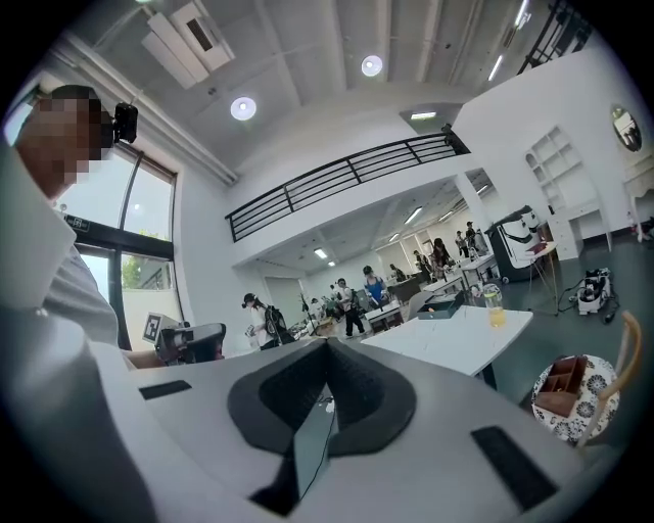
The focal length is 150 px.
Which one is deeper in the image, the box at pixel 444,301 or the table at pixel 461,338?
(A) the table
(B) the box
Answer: B
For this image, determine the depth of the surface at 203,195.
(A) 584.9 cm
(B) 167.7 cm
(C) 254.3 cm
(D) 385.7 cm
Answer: C
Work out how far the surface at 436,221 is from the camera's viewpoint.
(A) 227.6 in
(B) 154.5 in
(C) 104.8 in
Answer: A
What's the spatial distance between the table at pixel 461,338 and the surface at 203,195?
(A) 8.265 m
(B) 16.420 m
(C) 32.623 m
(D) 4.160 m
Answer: D
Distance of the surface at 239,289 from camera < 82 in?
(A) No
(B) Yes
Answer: A
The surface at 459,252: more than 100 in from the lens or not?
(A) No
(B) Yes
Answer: B
